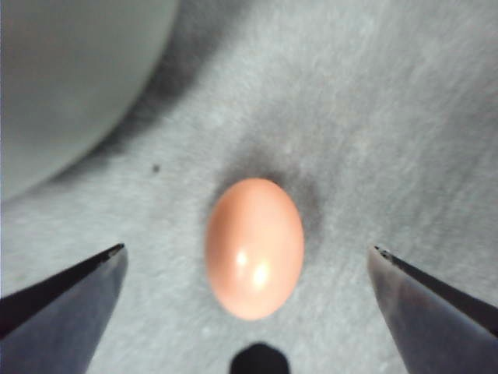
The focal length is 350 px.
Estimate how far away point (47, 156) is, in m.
0.14
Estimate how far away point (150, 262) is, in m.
0.18
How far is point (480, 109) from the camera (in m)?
0.17
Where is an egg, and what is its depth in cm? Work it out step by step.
Location: (254, 235)
Opposite edges: (254, 178), (254, 319)
Size in the image = 319 - 178 = 141 px
Real size ≈ 5.8 cm
Distance from the camera = focal length · real size / size in the image = 350 · 5.8 / 141 = 14.4 cm
